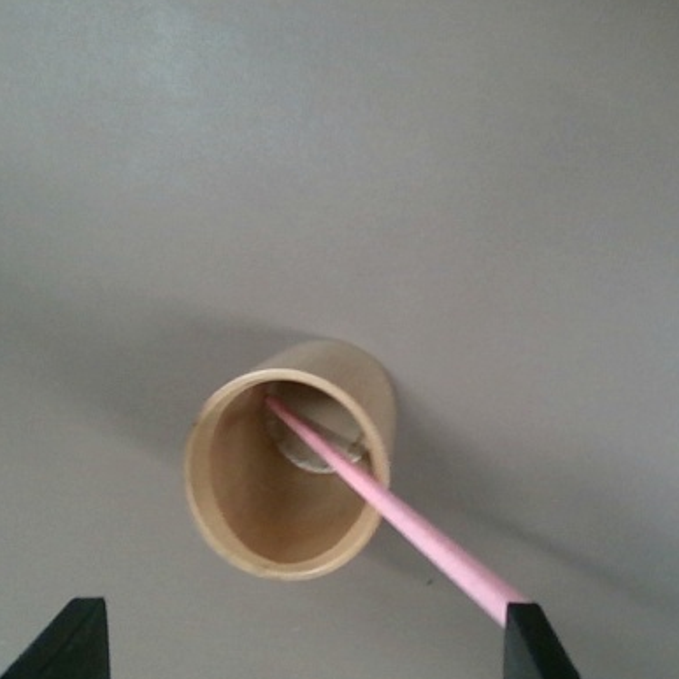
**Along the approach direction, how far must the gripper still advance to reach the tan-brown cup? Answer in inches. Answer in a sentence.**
In the pointing direction, the distance still to close between the jaws and the tan-brown cup is 7.7 inches.

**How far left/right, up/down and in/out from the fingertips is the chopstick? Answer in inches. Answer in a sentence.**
The gripper-frame move from the fingertips to the chopstick is 1.0 inches to the right, 0.1 inches up and 2.6 inches forward.

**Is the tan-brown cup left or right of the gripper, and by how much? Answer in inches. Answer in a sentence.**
The lateral offset of the tan-brown cup from the gripper fingertips is 0.9 inches to the left.

